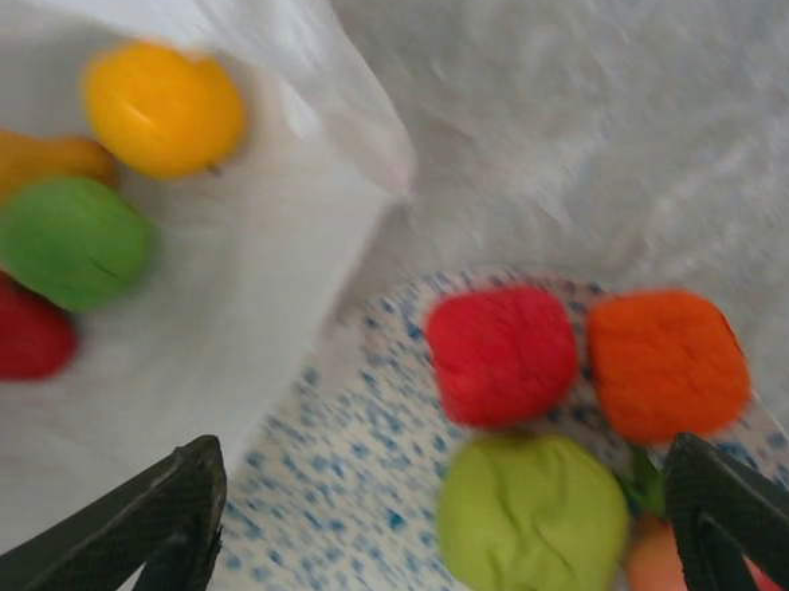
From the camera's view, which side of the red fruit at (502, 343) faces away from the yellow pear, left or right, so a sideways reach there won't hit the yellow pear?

Right

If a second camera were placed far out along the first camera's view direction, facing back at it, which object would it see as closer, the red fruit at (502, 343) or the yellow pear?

The yellow pear

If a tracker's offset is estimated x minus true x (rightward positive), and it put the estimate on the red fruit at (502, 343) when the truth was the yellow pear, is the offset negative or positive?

Positive

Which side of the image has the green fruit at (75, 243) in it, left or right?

Left

